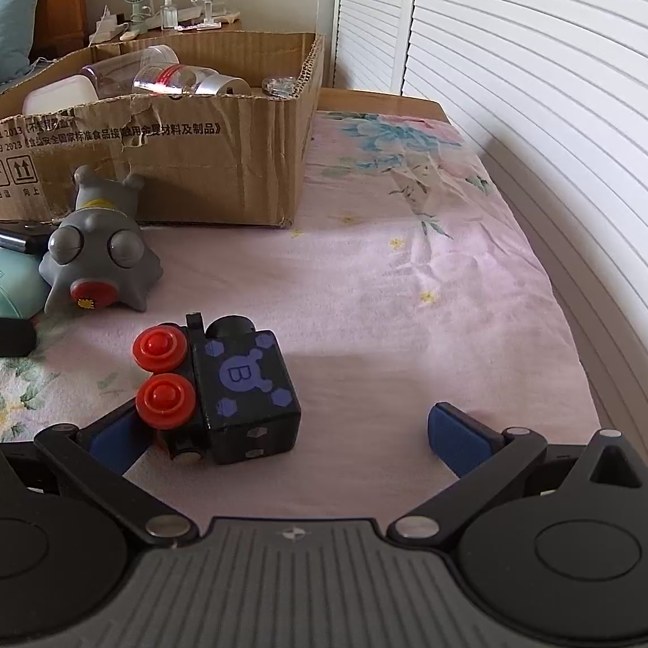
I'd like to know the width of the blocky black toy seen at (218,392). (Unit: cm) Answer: 4.9 cm
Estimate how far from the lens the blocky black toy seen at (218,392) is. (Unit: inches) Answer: 5.0 in
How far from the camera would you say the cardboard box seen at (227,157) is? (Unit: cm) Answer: 19.6 cm
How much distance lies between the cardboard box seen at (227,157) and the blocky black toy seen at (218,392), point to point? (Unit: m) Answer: 0.121 m
